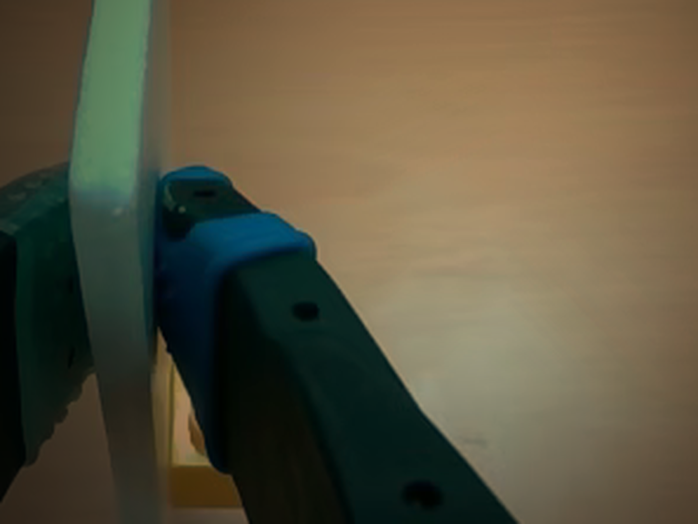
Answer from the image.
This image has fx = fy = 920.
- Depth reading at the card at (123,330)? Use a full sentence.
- From the viewpoint of this photo, the card at (123,330) is 0.096 m away.
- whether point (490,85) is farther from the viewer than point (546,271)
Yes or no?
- Yes
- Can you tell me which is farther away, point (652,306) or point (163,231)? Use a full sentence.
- Of point (652,306) and point (163,231), the more distant from the viewpoint is point (652,306).
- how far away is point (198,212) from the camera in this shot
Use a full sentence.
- From where the picture was taken, point (198,212) is about 0.103 m away.
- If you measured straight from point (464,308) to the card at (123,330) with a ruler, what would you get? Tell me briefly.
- Straight-line distance, point (464,308) to the card at (123,330): 0.173 m.
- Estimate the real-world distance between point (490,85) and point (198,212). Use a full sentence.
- The estimated distance from point (198,212) to point (490,85) is 0.226 m.
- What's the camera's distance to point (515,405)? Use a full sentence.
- The photo places point (515,405) at a depth of 0.245 m.
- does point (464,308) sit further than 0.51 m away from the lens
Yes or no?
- No
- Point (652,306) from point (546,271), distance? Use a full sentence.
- The distance separating point (652,306) and point (546,271) is roughly 0.029 m.
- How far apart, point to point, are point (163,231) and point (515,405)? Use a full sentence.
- The estimated distance from point (515,405) to point (163,231) is 0.157 m.
